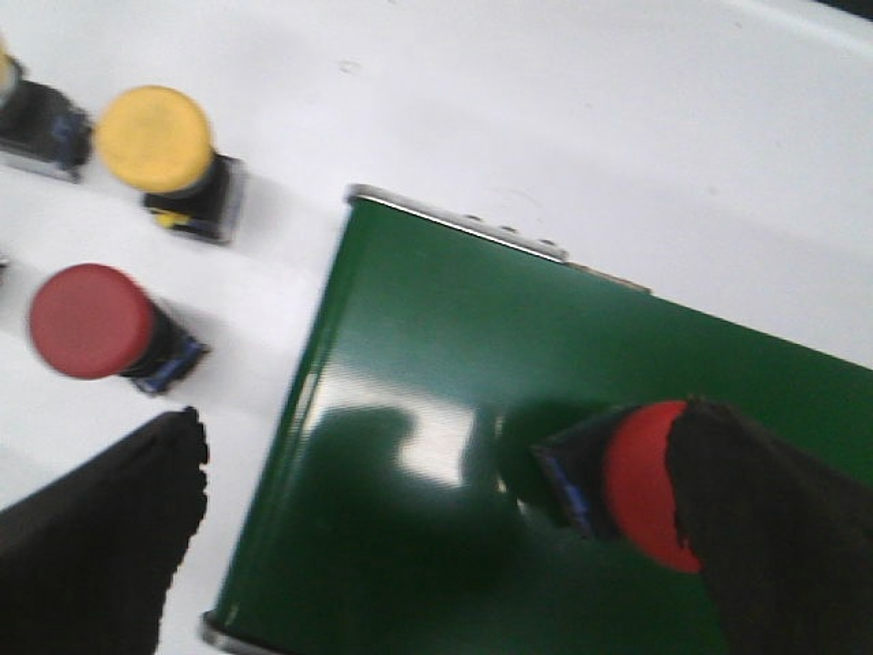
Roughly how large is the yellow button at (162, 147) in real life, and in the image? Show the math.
Physical size ≈ 3.8 cm
Endpoints: (115, 99), (196, 181)
Size in the image = √((196 - 115)² + (181 - 99)²) = 115 px
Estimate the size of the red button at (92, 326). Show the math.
Physical size ≈ 3.7 cm
Endpoints: (92, 264), (92, 378)
Size in the image = 378 - 264 = 114 px
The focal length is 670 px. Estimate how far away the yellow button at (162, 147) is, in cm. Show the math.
Distance from the camera = focal length · physical size / size in the image = 670 · 3.8 / 115 = 22.1 cm
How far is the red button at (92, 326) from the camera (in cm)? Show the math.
Distance from the camera = focal length · physical size / size in the image = 670 · 3.7 / 114 = 21.7 cm
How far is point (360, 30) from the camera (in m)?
0.322
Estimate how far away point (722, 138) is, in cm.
32.8
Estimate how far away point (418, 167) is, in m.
0.312
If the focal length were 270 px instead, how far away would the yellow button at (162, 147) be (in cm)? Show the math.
Distance from the camera = focal length · physical size / size in the image = 270 · 3.8 / 115 = 8.9 cm
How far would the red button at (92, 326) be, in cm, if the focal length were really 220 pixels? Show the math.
Distance from the camera = focal length · physical size / size in the image = 220 · 3.7 / 114 = 7.1 cm
